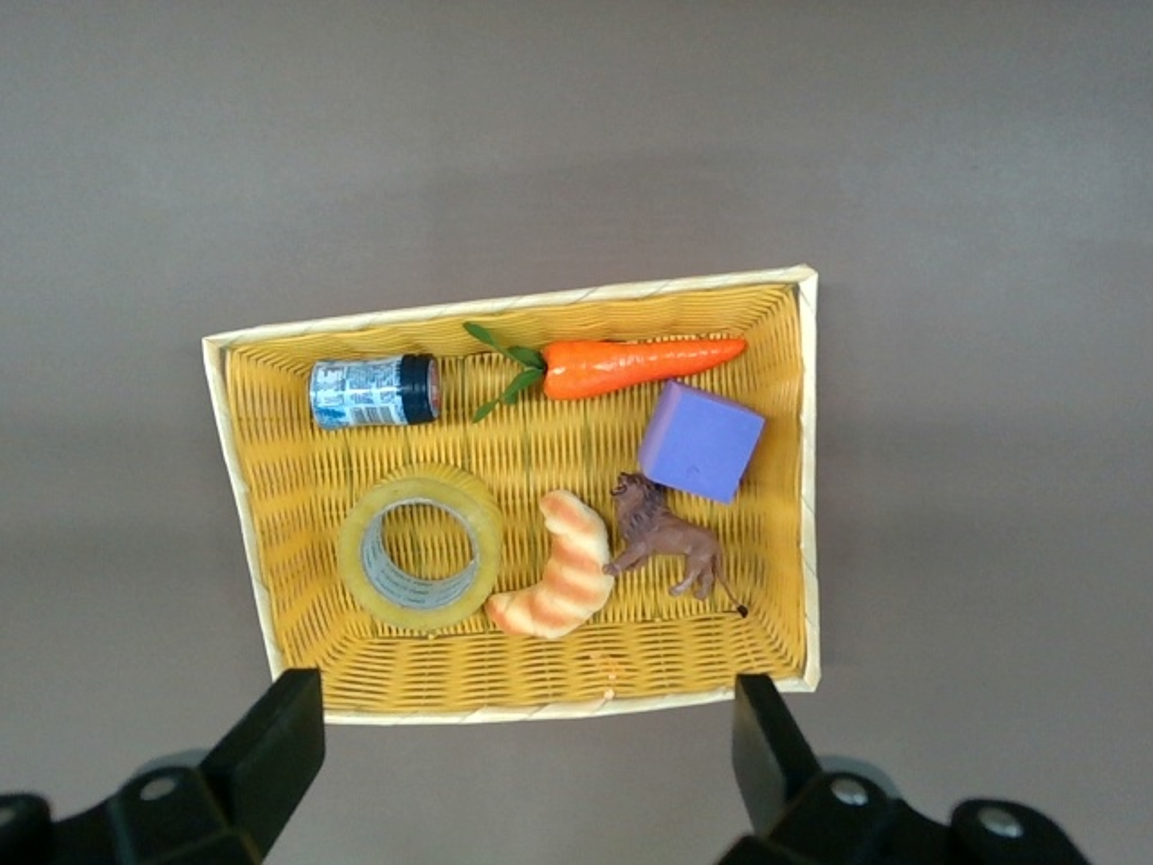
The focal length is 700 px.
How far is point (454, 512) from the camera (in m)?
0.477
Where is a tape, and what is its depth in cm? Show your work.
Pixel: (402, 599)
Endpoints: (408, 628), (431, 464)
Apparent span = √((431 - 408)² + (628 - 464)²) = 166 px
Physical span ≈ 11.8 cm
Distance from the camera = focal length × physical span / apparent span = 700 × 11.8 / 166 = 49.8 cm
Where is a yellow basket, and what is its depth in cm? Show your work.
Pixel: (654, 649)
Endpoints: (246, 540), (814, 477)
Apparent span = √((814 - 246)² + (540 - 477)²) = 571 px
Physical span ≈ 38.4 cm
Distance from the camera = focal length × physical span / apparent span = 700 × 38.4 / 571 = 47.1 cm
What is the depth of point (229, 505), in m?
0.533
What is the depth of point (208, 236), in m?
0.495
